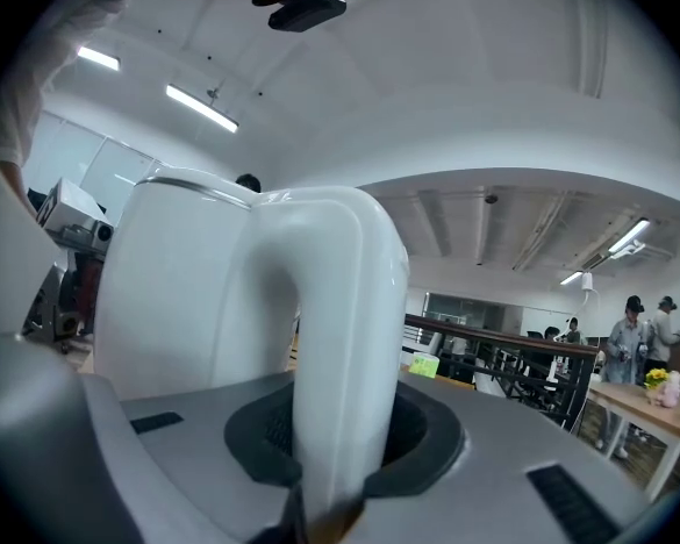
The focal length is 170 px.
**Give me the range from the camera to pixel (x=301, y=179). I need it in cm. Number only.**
275.6

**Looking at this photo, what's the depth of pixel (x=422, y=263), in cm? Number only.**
655.9

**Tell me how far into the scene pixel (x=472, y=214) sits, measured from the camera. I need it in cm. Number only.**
350.1

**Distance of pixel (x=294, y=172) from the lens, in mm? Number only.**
3056

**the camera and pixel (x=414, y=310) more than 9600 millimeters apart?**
No.

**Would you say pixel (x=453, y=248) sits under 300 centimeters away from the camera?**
No.

